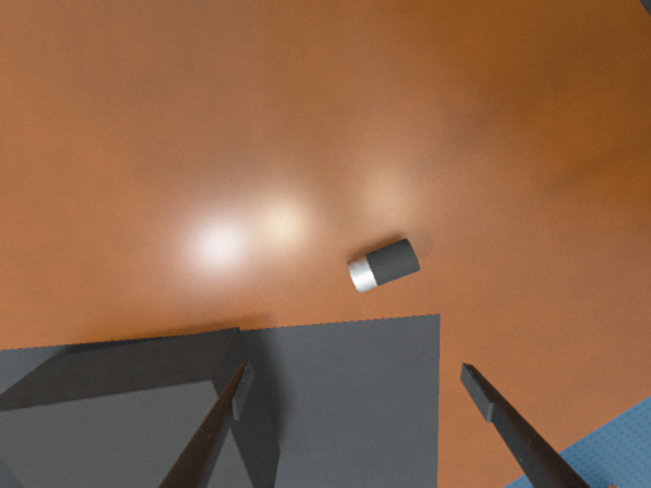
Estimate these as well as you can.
Is the box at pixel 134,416 within a radius of 0.6 m around the gripper fingertips?
yes
aim check on the battery, tolerance 0.02 m
no
Sideways and up-down adjustment to point the claw at pixel 234,55?
left 0.092 m / up 0.186 m
State the up/down offset of pixel 452,228 from the gripper's pointing line in the gripper's own frame.
up 0.038 m
Is the battery beyond where the jaws end up after a 0.06 m advance along their pointing direction?
yes
Is pixel 452,228 further left than the gripper is?
no
Compute the depth of pixel 452,228 in camera coordinates.
0.285 m
